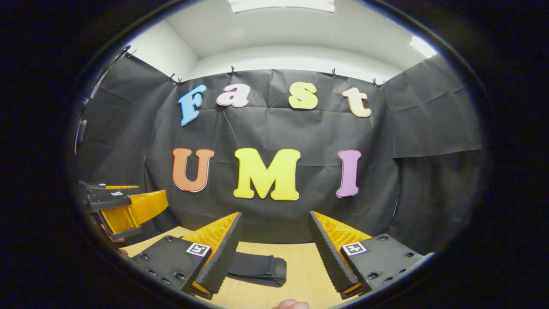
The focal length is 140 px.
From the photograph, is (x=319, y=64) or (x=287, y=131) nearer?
(x=287, y=131)

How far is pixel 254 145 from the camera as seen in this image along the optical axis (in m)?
0.83

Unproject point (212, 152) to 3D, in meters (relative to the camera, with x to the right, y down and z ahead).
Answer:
(-0.381, -0.039, 0.774)

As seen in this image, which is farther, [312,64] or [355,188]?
[312,64]

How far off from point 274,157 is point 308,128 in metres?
0.31

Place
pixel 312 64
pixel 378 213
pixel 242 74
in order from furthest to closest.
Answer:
pixel 312 64 → pixel 242 74 → pixel 378 213

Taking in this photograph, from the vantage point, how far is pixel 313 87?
0.96 m

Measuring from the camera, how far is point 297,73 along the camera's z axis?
0.96 metres

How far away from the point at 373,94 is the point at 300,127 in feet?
3.16

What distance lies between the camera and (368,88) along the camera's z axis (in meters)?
1.00

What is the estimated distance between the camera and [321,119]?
89.3 centimetres

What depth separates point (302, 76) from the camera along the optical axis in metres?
0.97

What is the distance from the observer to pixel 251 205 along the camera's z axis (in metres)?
0.75

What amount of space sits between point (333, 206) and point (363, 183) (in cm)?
28.5

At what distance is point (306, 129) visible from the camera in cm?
87.1

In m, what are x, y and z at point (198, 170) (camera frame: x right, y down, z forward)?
(-0.463, 0.085, 0.746)

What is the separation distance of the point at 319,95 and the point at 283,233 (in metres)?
1.13

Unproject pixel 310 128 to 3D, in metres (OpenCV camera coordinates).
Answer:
(0.232, -0.223, 0.873)

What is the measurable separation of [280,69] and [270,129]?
2.201ft

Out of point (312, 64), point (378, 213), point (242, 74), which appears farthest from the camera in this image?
point (312, 64)

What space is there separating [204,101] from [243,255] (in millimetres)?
1091

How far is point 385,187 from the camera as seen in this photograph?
30.02 inches
